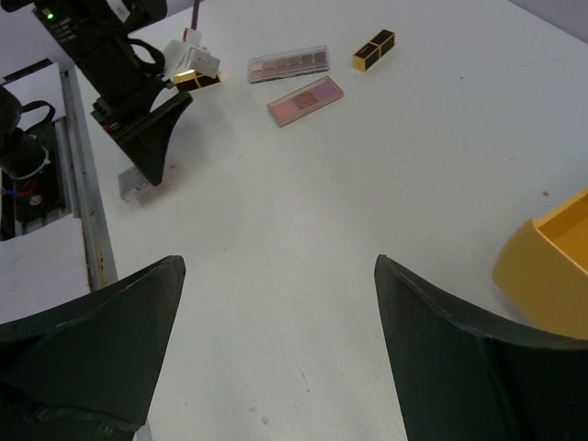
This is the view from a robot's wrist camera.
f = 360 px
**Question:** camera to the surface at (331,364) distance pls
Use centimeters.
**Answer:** 34.5 cm

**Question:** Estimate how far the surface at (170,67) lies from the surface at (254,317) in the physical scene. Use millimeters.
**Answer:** 315 mm

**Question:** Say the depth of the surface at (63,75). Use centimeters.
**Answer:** 72.3 cm

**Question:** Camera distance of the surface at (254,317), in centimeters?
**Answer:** 38.3 cm

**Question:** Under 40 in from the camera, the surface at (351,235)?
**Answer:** yes

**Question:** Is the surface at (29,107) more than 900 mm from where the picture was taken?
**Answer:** no

